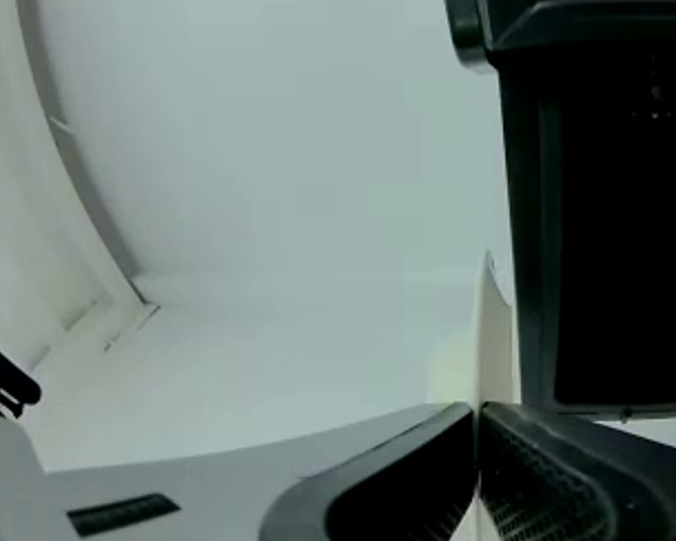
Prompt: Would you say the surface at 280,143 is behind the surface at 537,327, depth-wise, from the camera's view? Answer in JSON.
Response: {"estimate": true}

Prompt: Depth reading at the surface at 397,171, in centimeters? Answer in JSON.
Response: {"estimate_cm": 70.9}

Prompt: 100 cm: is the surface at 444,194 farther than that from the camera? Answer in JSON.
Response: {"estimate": false}

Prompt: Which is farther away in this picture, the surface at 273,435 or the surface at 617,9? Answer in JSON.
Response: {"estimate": "surface at 273,435"}

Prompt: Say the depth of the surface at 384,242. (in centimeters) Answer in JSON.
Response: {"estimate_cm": 85.1}

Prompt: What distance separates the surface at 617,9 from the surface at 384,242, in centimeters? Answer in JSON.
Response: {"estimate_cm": 79.7}

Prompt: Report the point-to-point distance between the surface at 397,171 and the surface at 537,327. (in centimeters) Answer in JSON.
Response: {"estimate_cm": 55.9}

